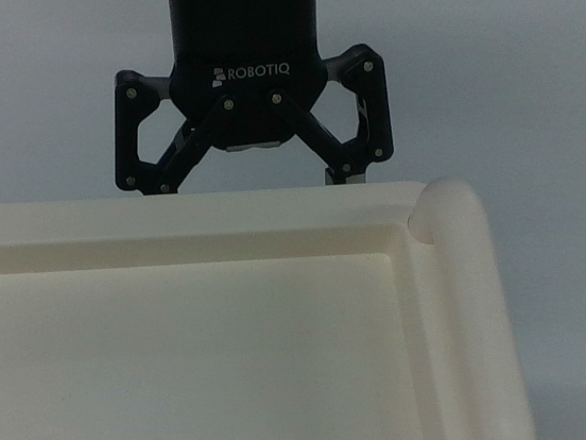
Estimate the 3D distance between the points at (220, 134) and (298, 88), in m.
0.047
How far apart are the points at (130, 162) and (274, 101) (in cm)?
8.2
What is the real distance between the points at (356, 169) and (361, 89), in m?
0.044
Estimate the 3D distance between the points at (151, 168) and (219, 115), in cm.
5.2
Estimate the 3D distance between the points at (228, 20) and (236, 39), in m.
0.010
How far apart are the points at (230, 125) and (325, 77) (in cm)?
5.5
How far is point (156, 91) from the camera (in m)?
0.495
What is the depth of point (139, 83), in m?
0.487
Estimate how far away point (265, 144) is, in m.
0.508
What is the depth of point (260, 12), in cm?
45.0
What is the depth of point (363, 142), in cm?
51.8
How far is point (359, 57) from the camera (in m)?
0.496
